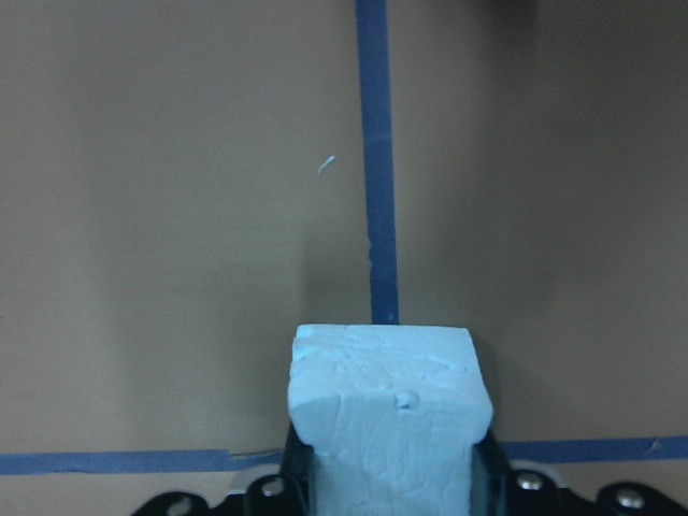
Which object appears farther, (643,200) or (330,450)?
(643,200)

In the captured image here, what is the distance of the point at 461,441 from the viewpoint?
13.3 cm

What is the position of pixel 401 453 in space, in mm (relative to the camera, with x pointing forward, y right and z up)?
(135, 14, -53)

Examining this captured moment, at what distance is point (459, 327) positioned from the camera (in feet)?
0.59

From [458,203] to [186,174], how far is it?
0.312 ft

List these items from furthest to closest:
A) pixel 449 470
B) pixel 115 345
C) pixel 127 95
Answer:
pixel 115 345, pixel 127 95, pixel 449 470

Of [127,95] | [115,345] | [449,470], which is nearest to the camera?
[449,470]

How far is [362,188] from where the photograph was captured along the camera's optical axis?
0.564 feet

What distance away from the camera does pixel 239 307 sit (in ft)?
0.60

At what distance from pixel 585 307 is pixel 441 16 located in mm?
111

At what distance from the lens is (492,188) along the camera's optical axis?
0.558 ft

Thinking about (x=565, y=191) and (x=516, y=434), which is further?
(x=516, y=434)

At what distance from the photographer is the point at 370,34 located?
0.16m

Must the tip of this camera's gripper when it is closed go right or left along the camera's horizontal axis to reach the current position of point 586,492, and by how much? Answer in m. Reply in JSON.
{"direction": "right", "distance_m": 0.039}

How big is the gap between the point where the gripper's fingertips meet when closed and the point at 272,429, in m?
0.05

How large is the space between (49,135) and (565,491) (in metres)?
0.19

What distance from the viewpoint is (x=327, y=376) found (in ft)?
0.46

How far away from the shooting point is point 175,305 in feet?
0.60

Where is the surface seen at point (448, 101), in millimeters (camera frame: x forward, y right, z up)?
(164, 33, 51)

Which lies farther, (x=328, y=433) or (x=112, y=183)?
(x=112, y=183)

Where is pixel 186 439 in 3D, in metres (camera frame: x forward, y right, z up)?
(0.196, -0.064, -0.072)

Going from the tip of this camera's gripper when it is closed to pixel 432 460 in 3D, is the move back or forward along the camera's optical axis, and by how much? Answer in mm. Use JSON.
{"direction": "back", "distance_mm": 26}

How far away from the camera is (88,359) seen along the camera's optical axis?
7.51 inches

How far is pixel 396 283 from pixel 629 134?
0.09m

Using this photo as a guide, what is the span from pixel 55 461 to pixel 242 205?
13.3 centimetres

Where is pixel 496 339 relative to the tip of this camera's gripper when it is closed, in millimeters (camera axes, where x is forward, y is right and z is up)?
(21, 42, 29)

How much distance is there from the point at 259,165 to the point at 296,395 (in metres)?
0.08
